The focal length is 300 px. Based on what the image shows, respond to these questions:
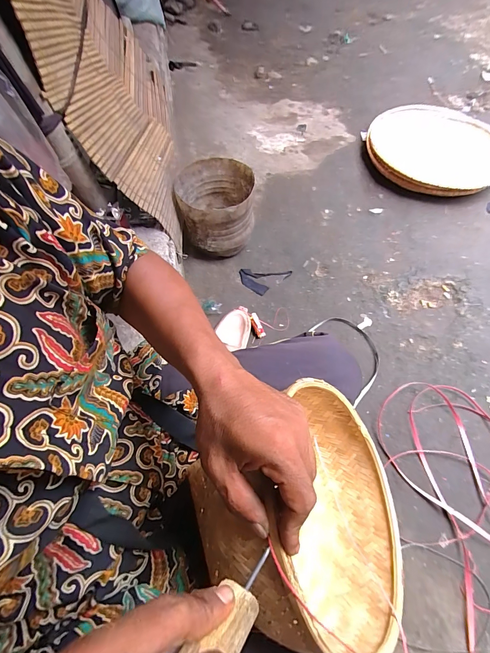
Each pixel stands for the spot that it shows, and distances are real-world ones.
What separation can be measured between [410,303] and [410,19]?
1963 mm

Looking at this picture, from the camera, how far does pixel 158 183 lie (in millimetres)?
816

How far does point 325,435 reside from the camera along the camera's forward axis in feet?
1.540

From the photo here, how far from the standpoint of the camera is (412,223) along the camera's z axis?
3.801 feet

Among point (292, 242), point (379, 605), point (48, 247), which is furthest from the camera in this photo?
point (292, 242)

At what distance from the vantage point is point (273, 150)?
4.170ft

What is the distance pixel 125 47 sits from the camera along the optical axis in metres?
0.910

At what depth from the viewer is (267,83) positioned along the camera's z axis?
4.680 feet

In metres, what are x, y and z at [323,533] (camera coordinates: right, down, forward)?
(0.114, 0.301, 0.437)

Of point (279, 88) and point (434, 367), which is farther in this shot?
point (279, 88)

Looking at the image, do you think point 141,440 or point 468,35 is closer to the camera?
point 141,440

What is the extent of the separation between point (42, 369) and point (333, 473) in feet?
1.398

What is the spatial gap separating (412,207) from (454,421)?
2.707ft

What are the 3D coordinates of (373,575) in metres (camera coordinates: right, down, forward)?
(0.159, 0.308, 0.371)

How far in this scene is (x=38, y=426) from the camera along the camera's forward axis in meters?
0.216

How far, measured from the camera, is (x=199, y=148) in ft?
4.035

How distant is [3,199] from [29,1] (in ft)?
1.737

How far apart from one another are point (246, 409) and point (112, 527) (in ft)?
0.707

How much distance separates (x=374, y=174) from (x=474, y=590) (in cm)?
135.8

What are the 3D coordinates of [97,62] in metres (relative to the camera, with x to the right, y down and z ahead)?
(-0.361, -0.647, 0.737)

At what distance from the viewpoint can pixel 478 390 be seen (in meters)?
0.875

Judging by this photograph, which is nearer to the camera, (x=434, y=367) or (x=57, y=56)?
(x=57, y=56)

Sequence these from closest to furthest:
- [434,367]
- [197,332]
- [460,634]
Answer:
[197,332]
[460,634]
[434,367]
